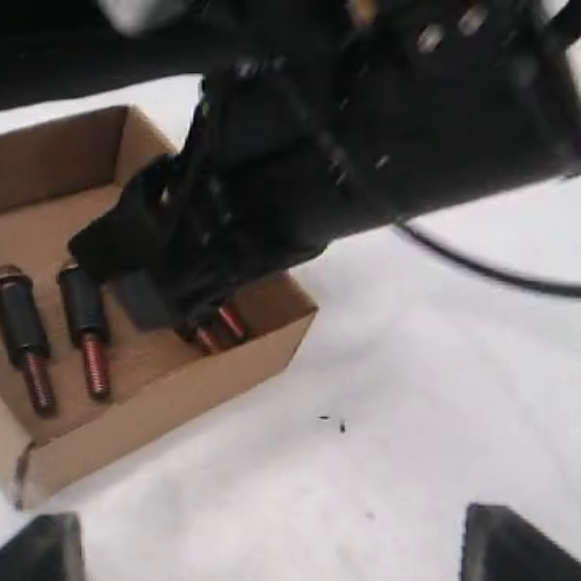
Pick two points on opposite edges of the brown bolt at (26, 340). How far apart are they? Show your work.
Actual span: about 1.8 cm
Edges: (5, 348), (44, 335)
Span in pixels = sqrt((44 - 5)^2 + (348 - 335)^2) = 41 px
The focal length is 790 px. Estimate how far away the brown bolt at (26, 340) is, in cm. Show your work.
Depth = focal length * actual span / span in pixels = 790 * 1.8 / 41 = 34.7 cm
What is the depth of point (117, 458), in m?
0.339
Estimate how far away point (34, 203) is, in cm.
41.9
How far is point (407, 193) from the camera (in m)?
0.248
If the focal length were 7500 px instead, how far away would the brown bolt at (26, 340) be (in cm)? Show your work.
Depth = focal length * actual span / span in pixels = 7500 * 1.8 / 41 = 329.3 cm
